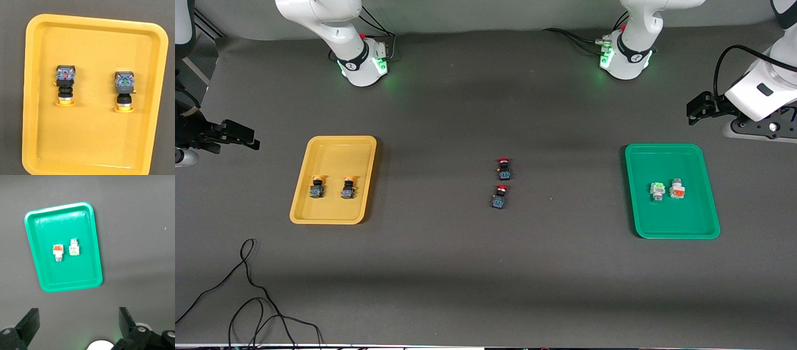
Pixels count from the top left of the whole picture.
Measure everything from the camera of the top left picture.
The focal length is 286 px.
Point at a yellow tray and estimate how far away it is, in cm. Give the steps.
Pixel: (96, 144)
Edges: (24, 93), (158, 105)
Size in pixels = sqrt((158 - 24)**2 + (105 - 93)**2) = 135 px
Physical size ~ 26.5 cm
Depth = focal length * physical size / size in pixels = 286 * 26.5 / 135 = 56.1 cm
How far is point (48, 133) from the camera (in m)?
0.603
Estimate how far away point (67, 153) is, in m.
0.613
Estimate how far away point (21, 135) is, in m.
0.608
